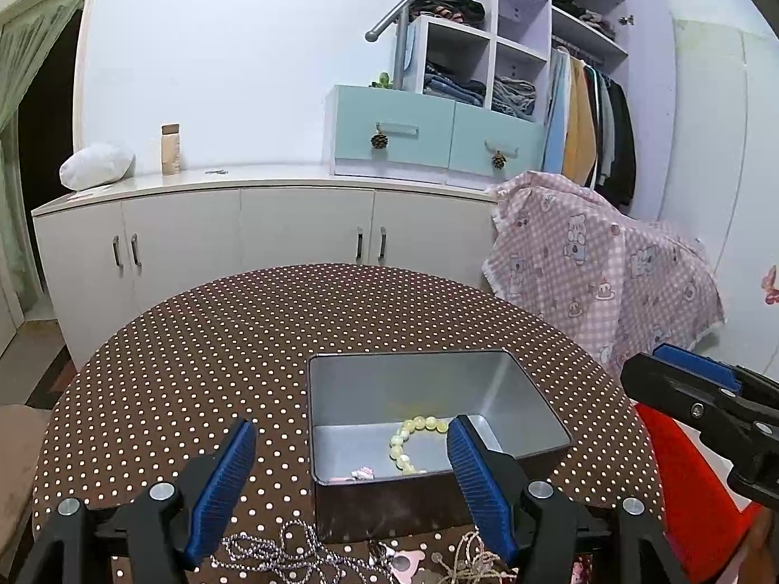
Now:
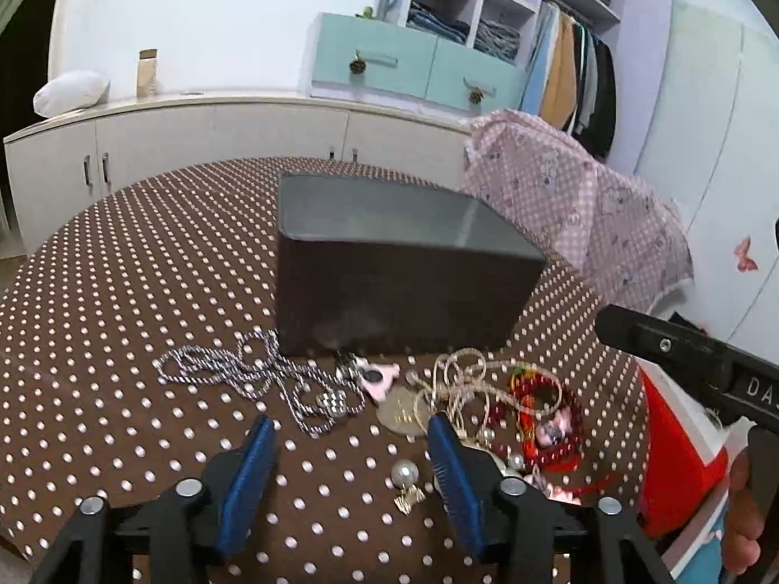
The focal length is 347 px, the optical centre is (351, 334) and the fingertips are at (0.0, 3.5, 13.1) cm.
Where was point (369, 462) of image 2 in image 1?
out of view
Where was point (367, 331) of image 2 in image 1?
[395, 514]
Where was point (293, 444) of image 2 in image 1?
out of view
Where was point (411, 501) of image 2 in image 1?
out of view
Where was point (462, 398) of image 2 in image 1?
[479, 576]
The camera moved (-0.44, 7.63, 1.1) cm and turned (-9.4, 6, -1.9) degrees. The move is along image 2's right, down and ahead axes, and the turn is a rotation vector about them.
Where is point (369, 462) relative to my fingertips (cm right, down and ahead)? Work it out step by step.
Match in image 1: out of view, so can't triangulate
Depth by eye ≈ 13.8 cm
Right of the camera ≈ 0.8 cm
Down from the camera ≈ 5.3 cm
From the fingertips = (right, down, depth) - fingertips = (0.8, 5.3, 13.8) - (0.0, 3.5, 13.1) = (0.8, 1.8, 0.7) cm
Between the fingers? no
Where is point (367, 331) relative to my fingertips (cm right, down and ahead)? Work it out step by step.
Match in image 1: (395, 514)
Lens distortion: too large to triangulate
Depth by eye ≈ 16.9 cm
Right of the camera = (x - centre x) × depth / focal length = (367 - 351) × 16.9 / 347 = 0.8 cm
Down from the camera = (y - centre y) × depth / focal length = (331 - 334) × 16.9 / 347 = -0.1 cm
From the fingertips = (right, down, depth) - fingertips = (0.8, -0.1, 16.9) - (0.0, 3.5, 13.1) = (0.8, -3.6, 3.8) cm
Between the fingers? no
